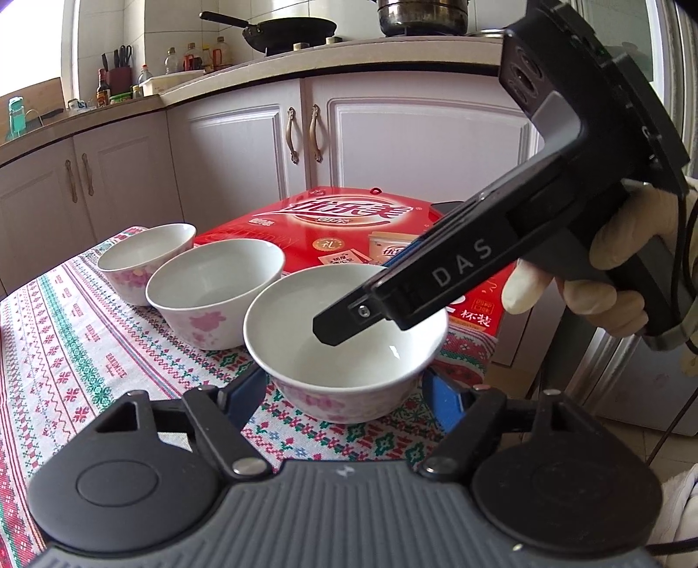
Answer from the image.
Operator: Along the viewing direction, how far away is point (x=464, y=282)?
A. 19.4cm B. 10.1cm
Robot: B.
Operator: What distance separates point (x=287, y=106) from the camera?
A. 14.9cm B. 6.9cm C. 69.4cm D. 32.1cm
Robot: C.
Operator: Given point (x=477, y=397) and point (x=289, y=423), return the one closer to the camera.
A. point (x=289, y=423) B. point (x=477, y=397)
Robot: B.
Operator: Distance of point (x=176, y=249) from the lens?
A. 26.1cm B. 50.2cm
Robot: A.
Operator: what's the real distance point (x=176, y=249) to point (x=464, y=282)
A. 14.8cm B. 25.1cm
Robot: B.
